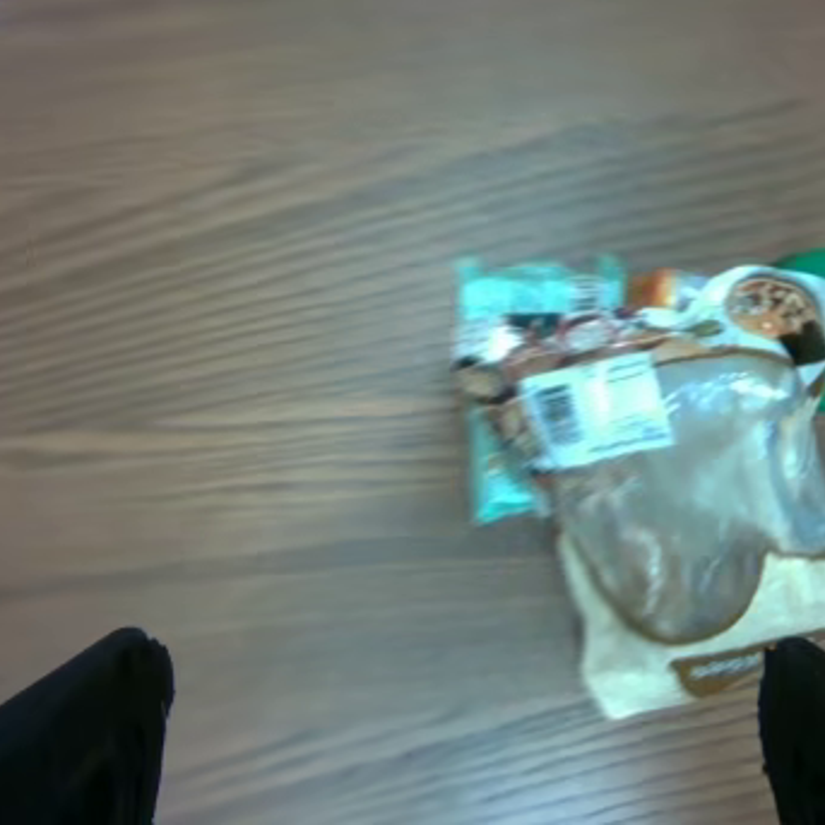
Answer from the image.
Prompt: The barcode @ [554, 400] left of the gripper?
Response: no

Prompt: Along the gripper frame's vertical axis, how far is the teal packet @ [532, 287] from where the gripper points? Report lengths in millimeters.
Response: 37 down

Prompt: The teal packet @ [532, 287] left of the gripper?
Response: no

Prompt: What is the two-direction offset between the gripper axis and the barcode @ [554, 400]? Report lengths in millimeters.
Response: 26 right, then 55 down

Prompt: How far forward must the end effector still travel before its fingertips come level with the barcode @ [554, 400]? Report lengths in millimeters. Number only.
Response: 195

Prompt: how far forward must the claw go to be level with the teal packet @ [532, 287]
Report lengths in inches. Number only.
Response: 11.1

